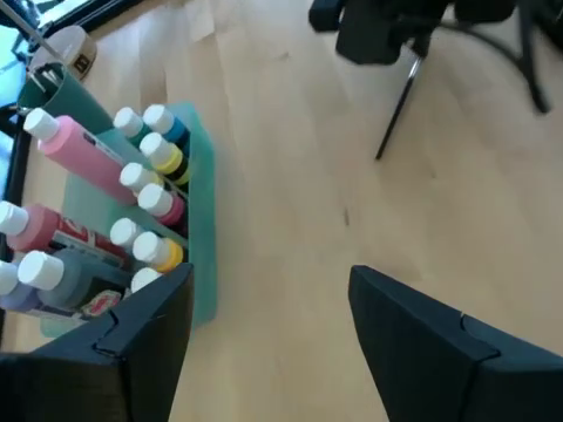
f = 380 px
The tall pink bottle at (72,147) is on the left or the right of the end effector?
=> left
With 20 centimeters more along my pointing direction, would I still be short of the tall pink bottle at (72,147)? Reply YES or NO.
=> YES
